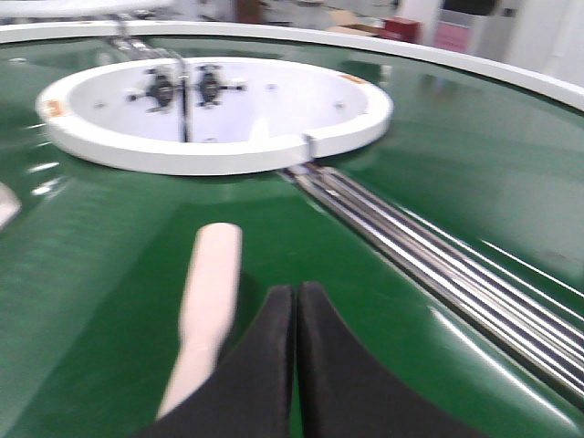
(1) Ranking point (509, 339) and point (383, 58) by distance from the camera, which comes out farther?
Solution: point (383, 58)
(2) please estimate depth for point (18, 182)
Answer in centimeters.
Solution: roughly 59 cm
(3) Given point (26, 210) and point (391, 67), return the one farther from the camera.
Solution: point (391, 67)
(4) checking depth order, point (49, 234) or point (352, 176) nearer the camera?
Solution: point (49, 234)
